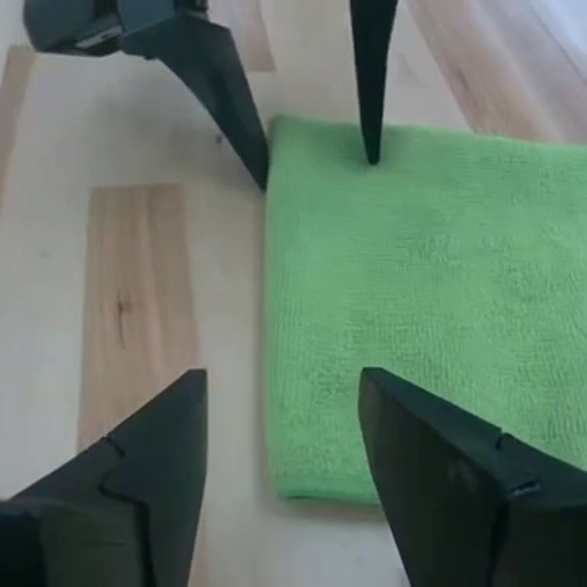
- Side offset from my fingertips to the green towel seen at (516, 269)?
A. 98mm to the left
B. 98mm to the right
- B. 98mm to the right
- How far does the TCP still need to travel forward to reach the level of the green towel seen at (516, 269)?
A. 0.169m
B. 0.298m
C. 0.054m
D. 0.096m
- D. 0.096m
